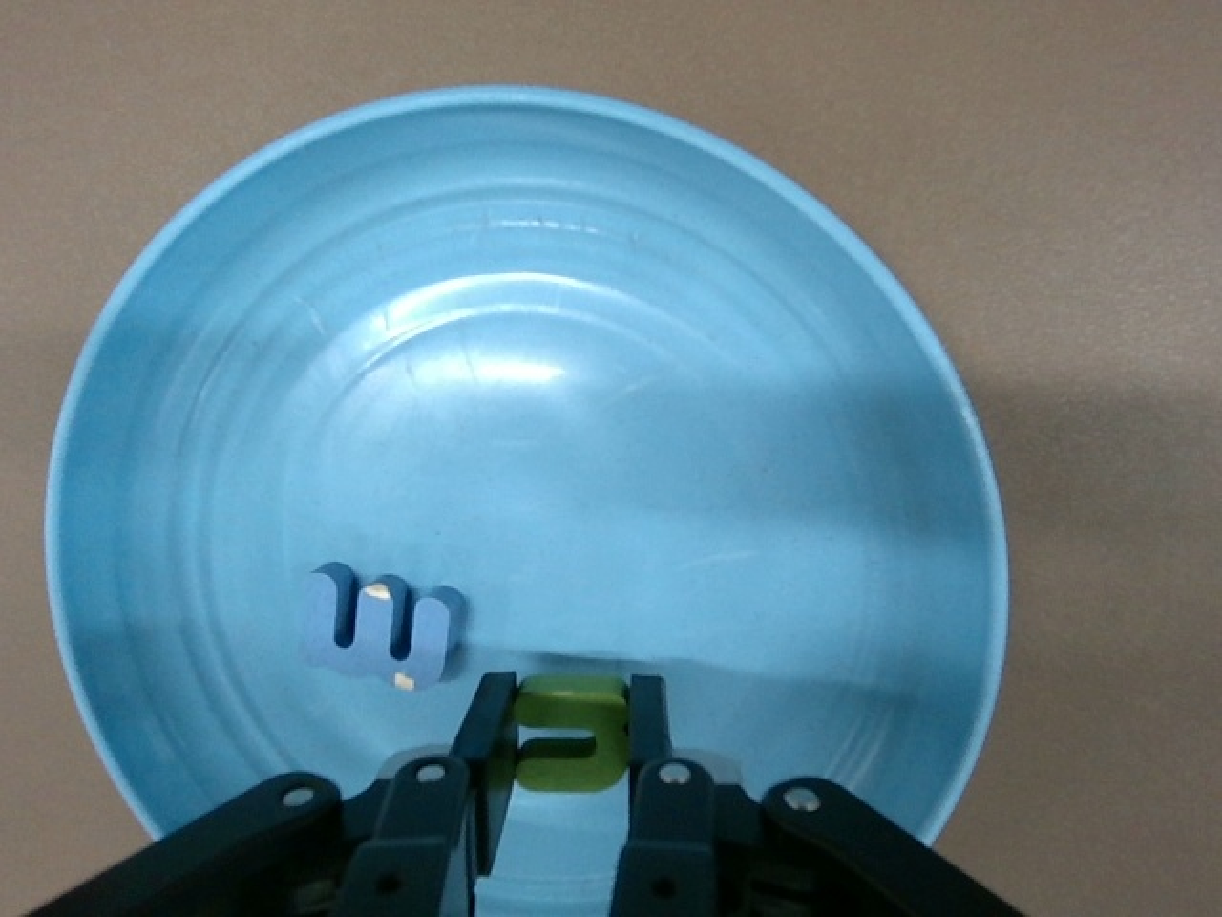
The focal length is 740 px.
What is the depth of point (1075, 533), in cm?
16.0
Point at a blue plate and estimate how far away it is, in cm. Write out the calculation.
Pixel: (535, 384)
Edges: (53, 457), (992, 469)
Size in pixels = √((992 − 53)² + (469 − 457)²) = 939 px
Actual size ≈ 18.8 cm
Distance = focal length × actual size / size in pixels = 740 × 18.8 / 939 = 14.8 cm
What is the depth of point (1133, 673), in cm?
16.3
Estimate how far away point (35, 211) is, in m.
0.177
